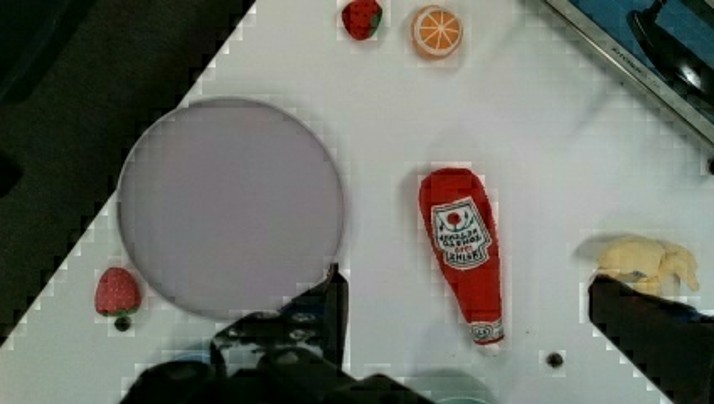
From this photo, how wide is the strawberry near (x=118, y=292), in cm? Just the number.
4.3
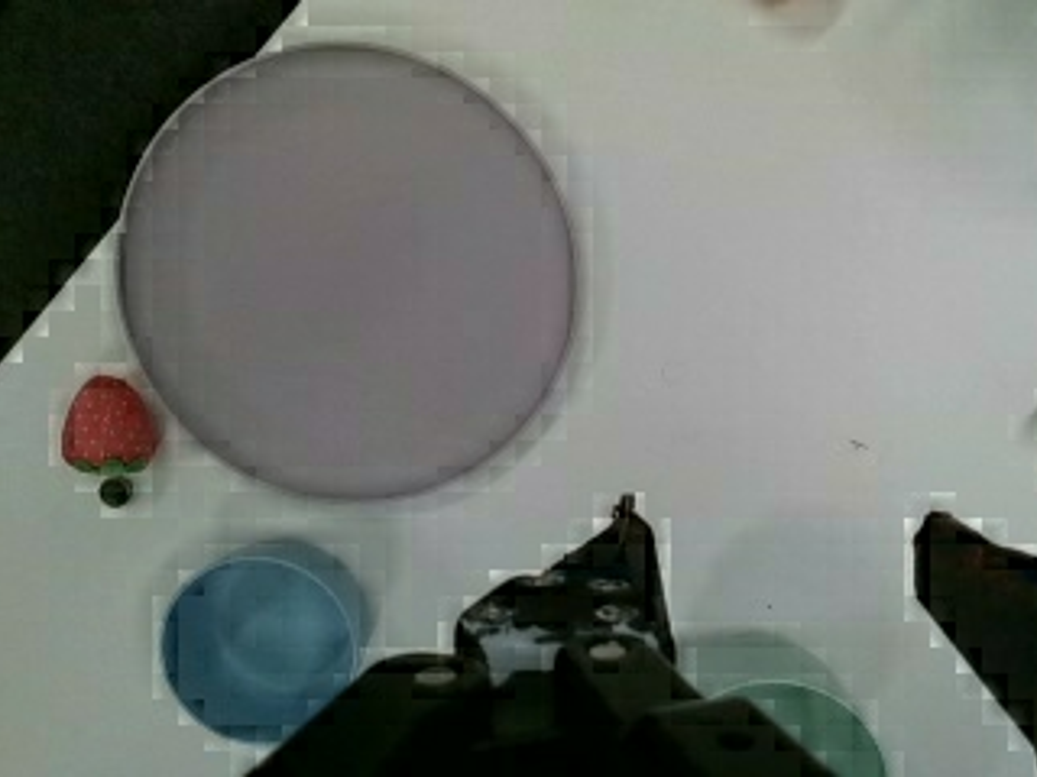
From this photo, how wide is the pale plate near (x=348, y=267), in cm? Just the number.
22.2
